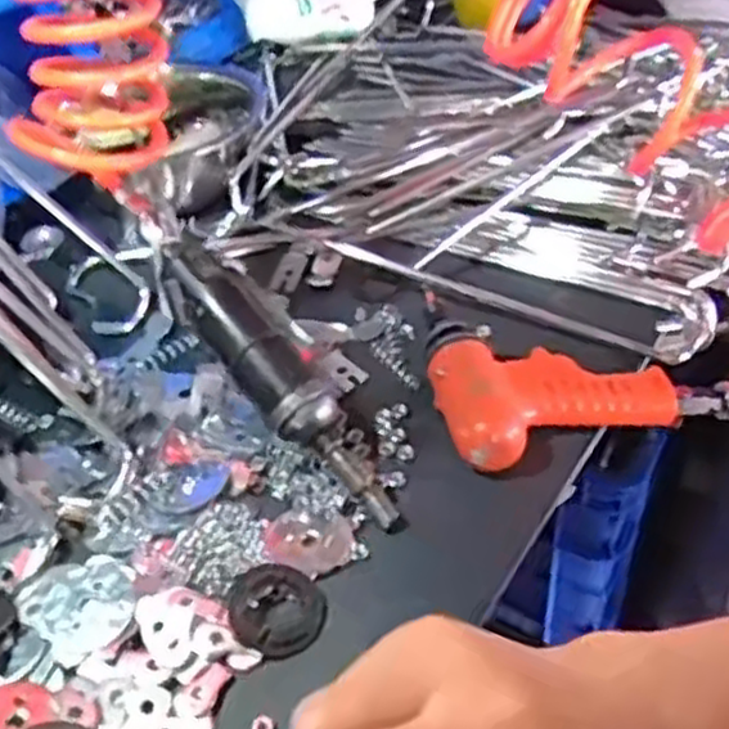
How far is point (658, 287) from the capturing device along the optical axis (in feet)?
2.140

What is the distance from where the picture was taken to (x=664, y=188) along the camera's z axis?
664 millimetres

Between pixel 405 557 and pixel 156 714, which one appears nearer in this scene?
pixel 156 714

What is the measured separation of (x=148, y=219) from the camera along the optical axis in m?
0.559

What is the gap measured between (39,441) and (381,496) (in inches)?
9.05

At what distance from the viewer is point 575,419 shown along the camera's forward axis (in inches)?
21.79

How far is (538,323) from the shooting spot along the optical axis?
64.0cm

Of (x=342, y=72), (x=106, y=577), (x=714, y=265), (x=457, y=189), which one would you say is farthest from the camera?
(x=342, y=72)

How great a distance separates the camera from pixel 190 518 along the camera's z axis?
51.2 cm

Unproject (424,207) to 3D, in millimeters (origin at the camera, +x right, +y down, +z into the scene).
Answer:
(49, -126, 741)

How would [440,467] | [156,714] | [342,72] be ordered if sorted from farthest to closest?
1. [342,72]
2. [440,467]
3. [156,714]

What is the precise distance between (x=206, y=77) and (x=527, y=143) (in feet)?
1.015

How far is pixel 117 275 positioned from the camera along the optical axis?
71.0cm

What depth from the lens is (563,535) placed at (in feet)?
2.634

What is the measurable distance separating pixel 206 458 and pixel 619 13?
27.28 inches

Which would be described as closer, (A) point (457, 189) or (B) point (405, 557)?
(B) point (405, 557)

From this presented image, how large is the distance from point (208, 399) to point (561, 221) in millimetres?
311

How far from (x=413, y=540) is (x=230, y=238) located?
1.088ft

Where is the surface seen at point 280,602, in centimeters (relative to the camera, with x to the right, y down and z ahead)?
(-4.3, 12.3, 47.8)

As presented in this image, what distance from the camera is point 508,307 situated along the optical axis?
25.18 inches

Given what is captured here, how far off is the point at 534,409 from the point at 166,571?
0.229 metres

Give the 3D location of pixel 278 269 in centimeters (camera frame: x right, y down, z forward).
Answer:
(-6.8, -7.5, 72.9)

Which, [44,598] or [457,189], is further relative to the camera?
[457,189]
